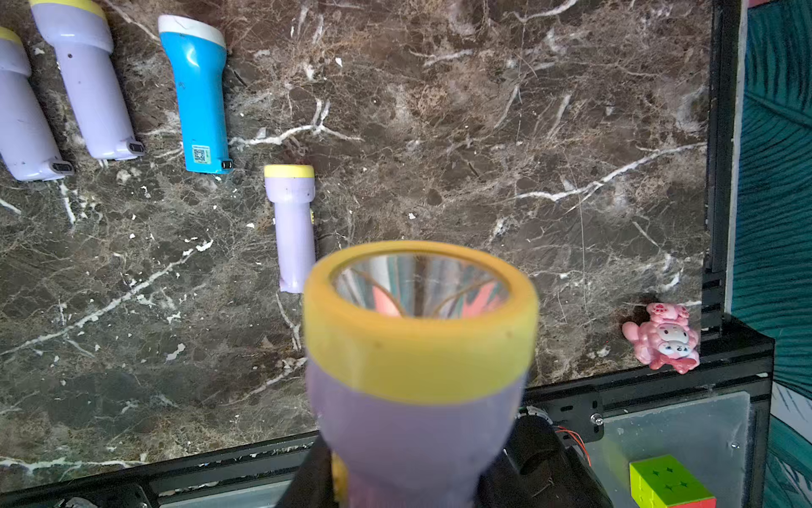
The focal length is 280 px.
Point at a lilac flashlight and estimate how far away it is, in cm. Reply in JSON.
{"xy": [289, 180], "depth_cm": 26.1}
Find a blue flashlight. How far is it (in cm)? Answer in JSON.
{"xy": [193, 41], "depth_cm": 23.7}
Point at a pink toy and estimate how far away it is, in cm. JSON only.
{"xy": [664, 339], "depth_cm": 30.6}
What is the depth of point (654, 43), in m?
0.277
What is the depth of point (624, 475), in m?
0.383
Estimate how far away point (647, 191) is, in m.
0.308
